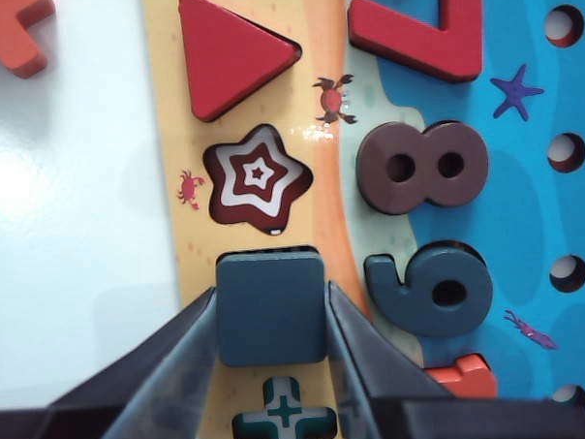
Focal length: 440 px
the surface at (357, 291) z distance from camera: 0.146 metres
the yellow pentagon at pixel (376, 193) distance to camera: no yellow pentagon in view
the cube at pixel (271, 309) to the surface at (230, 363) straight line: 0.017 metres
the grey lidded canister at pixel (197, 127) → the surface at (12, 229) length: no grey lidded canister visible
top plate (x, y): not in frame
